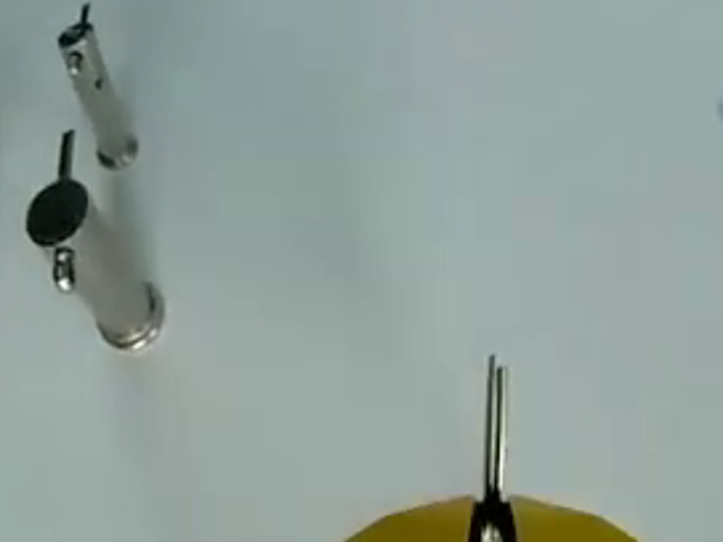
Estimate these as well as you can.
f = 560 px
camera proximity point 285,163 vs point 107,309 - point 107,309
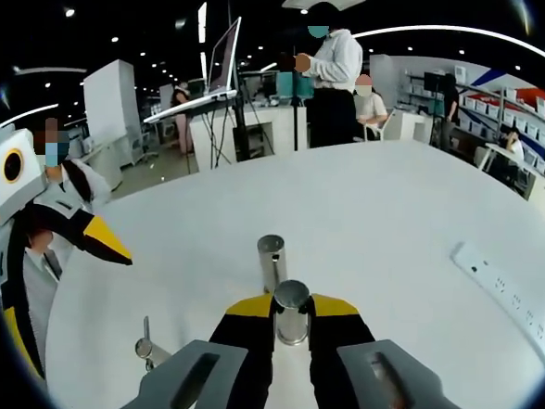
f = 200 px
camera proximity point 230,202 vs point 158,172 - point 230,202
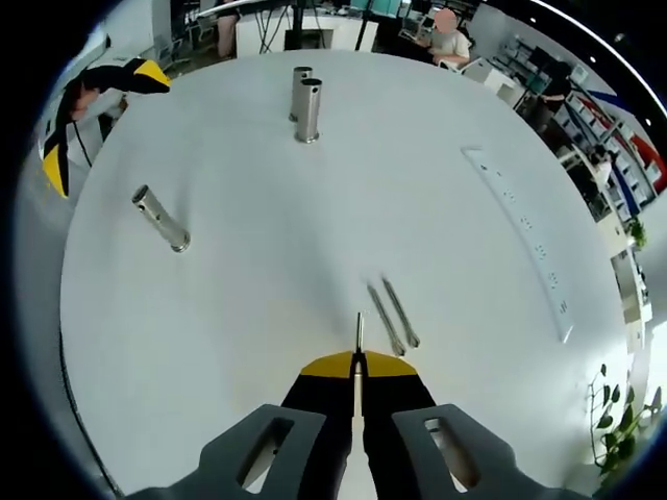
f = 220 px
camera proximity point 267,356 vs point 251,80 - point 267,356
